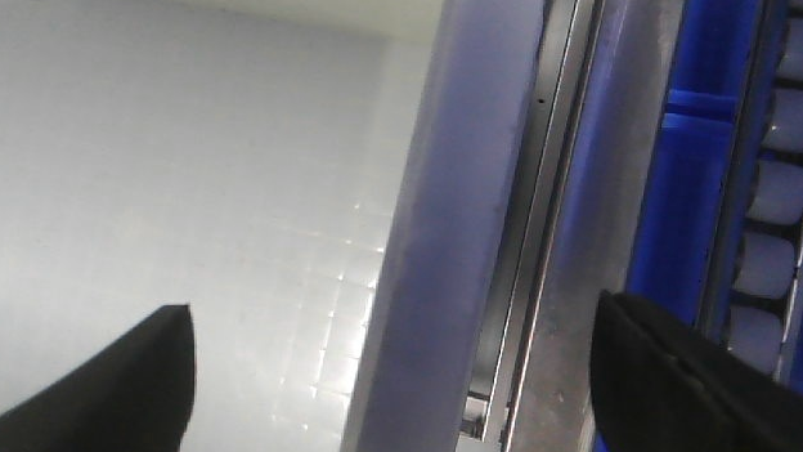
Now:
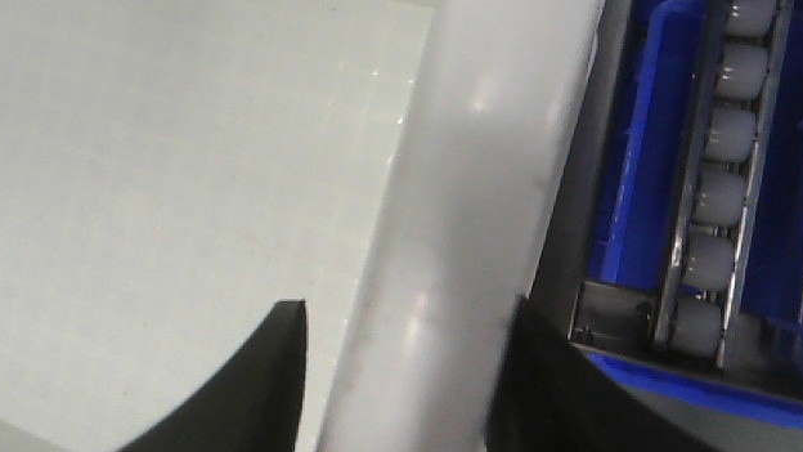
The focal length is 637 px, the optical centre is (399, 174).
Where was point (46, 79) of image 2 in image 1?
out of view
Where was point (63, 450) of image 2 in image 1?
out of view
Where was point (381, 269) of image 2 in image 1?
moved
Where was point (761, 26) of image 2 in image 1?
[776, 286]
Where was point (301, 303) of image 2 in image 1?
on the gripper
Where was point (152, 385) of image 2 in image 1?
out of view
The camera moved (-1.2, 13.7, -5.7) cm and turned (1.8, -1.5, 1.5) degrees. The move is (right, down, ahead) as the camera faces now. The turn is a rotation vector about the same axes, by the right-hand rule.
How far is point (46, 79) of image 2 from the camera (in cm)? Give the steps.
Same point in image 1: out of view, so can't triangulate
Estimated depth ≈ 33.5 cm
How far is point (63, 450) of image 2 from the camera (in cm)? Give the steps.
Same point in image 1: out of view, so can't triangulate
Estimated depth ≈ 31.4 cm
